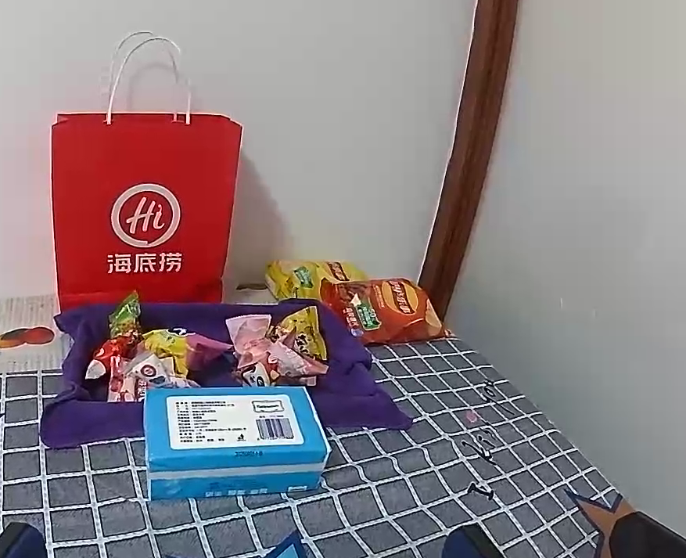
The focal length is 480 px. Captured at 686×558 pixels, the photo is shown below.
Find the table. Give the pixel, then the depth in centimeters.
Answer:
(409, 513), 41.5 centimeters

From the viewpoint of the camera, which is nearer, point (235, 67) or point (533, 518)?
point (533, 518)

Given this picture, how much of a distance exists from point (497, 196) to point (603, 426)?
1.453 ft

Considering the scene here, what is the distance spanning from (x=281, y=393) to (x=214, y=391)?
2.49 inches

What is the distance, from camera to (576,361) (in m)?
0.724

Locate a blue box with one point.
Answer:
(233,441)

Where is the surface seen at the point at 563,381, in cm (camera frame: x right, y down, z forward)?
(37.9, 14.9, 74.3)

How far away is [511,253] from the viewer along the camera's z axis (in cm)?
85.1

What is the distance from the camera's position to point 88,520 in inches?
12.26

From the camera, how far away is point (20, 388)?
0.423 m

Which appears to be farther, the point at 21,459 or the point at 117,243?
the point at 117,243

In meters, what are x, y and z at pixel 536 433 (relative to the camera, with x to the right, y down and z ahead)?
(0.268, 0.190, 0.587)

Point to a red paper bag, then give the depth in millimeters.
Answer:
(146,208), 543 millimeters

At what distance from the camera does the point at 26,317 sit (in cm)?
55.7

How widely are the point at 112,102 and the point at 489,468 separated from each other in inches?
25.94

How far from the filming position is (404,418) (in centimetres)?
53.3

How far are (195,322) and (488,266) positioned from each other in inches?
22.12

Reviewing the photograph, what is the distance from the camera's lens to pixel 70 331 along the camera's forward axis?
1.692 ft

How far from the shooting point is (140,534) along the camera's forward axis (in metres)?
0.316

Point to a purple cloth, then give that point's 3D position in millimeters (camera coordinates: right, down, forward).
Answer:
(353, 408), at (13, 137, 505)

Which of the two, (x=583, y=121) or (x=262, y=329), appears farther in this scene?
(x=583, y=121)
